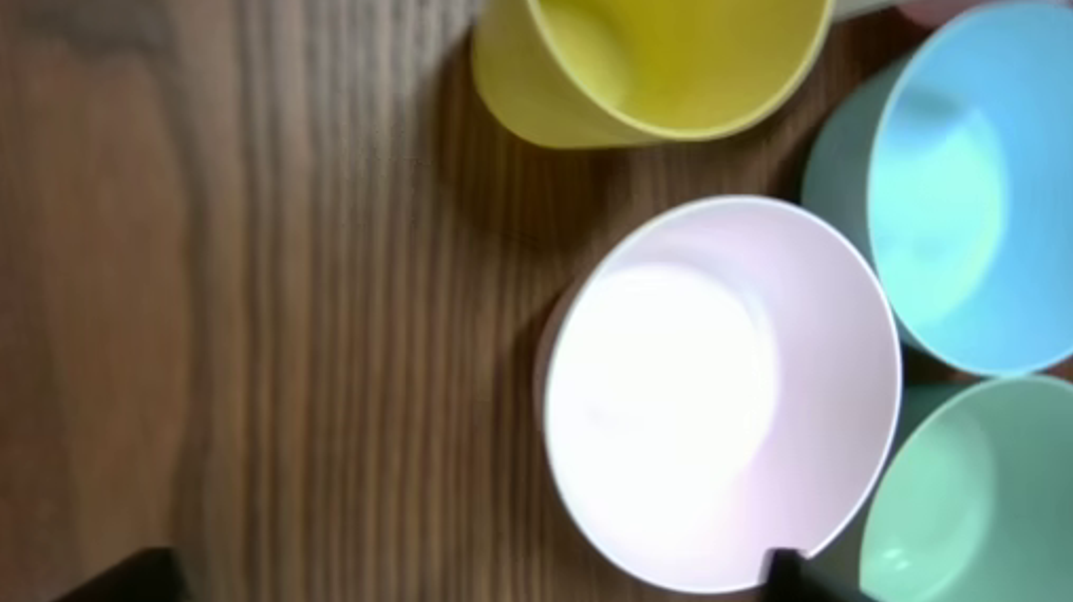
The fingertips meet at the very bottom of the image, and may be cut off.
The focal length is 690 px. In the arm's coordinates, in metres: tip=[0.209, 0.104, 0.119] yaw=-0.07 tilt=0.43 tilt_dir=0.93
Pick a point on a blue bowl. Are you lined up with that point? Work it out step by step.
Blue bowl: at (976, 170)
Where the gripper would land: (373, 405)
Error right in the image ≈ 0.239 m
Error up in the image ≈ 0.086 m
Image right, in the arm's axes = (cos(yaw), sin(yaw)) = (cos(-0.07), sin(-0.07)) = (0.998, -0.070)
Image up, in the arm's axes = (-sin(yaw), cos(yaw)) = (0.070, 0.998)
Move = error right × image right + error up × image up = 0.239 × (0.998, -0.070) + 0.086 × (0.070, 0.998) = (0.245, 0.069) m
Goal = tip + move = (0.209, 0.104) + (0.245, 0.069) = (0.454, 0.173) m
Length of the move = √(0.245² + 0.069²) = 0.255 m
Lined up (within 0.02 m)? 0.255 ≥ 0.02, so no
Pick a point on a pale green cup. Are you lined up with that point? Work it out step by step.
Pale green cup: at (1006, 505)
Where the gripper would land: (373, 405)
Error right in the image ≈ 0.259 m
Error up in the image ≈ -0.050 m
Image right, in the arm's axes = (cos(yaw), sin(yaw)) = (cos(-0.07), sin(-0.07)) = (0.998, -0.070)
Image up, in the arm's axes = (-sin(yaw), cos(yaw)) = (0.070, 0.998)
Move = error right × image right + error up × image up = 0.259 × (0.998, -0.070) + (-0.050) × (0.070, 0.998) = (0.255, -0.068) m
Goal = tip + move = (0.209, 0.104) + (0.255, -0.068) = (0.464, 0.036) m
Length of the move = √(0.255² + (-0.068)²) = 0.264 m
Lined up (within 0.02 m)? 0.264 ≥ 0.02, so no
